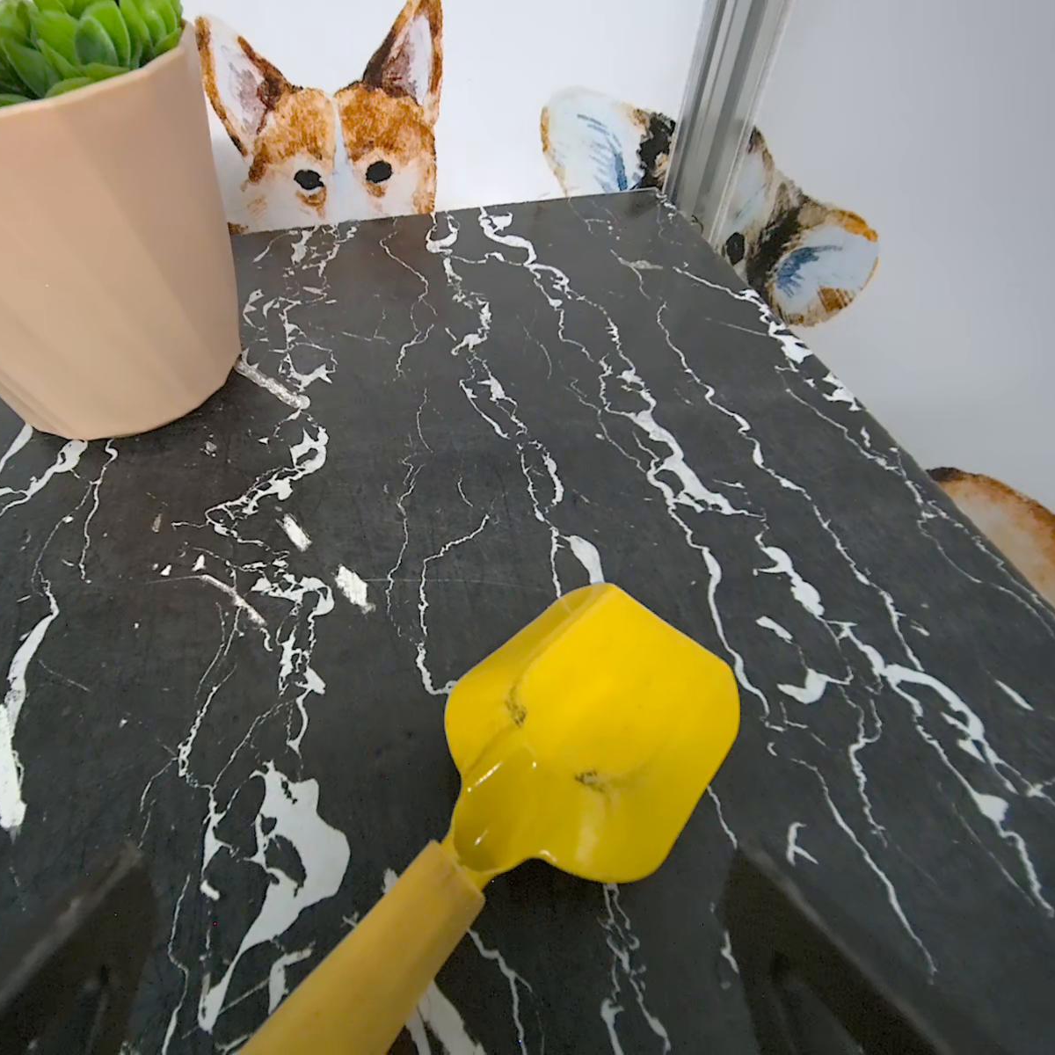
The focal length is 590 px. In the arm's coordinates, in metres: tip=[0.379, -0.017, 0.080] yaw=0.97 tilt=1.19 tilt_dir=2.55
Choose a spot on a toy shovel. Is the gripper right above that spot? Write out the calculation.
Toy shovel: pixel (592, 723)
Going straight down, the gripper lands at: (449, 926)
Error right in the picture ≈ 0.037 m
Error up in the picture ≈ 0.043 m
Picture right, in the arm's axes = (cos(yaw), sin(yaw)) = (cos(0.97), sin(0.97)) = (0.565, 0.825)
Picture up, in the arm's axes = (-sin(yaw), cos(yaw)) = (-0.825, 0.565)
Move = error right × picture right + error up × picture up = 0.037 × (0.565, 0.825) + 0.043 × (-0.825, 0.565) = (-0.015, 0.055) m
Target = tip + move = (0.379, -0.017) + (-0.015, 0.055) = (0.364, 0.038) m
Distance to move = √((-0.015)² + 0.055²) = 0.057 m
Lined up (within 0.02 m)? 0.057 ≥ 0.02, so no
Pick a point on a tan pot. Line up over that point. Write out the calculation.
Tan pot: pixel (40, 217)
Going straight down, the gripper lands at: (449, 926)
Error right in the picture ≈ -0.127 m
Error up in the picture ≈ 0.165 m
Picture right, in the arm's axes = (cos(yaw), sin(yaw)) = (cos(0.97), sin(0.97)) = (0.565, 0.825)
Picture up, in the arm's axes = (-sin(yaw), cos(yaw)) = (-0.825, 0.565)
Move = error right × picture right + error up × picture up = -0.127 × (0.565, 0.825) + 0.165 × (-0.825, 0.565) = (-0.208, -0.012) m
Target = tip + move = (0.379, -0.017) + (-0.208, -0.012) = (0.171, -0.029) m
Distance to move = √((-0.208)² + (-0.012)²) = 0.208 m
Already lined up (within 0.02 m)? 0.208 ≥ 0.02, so no
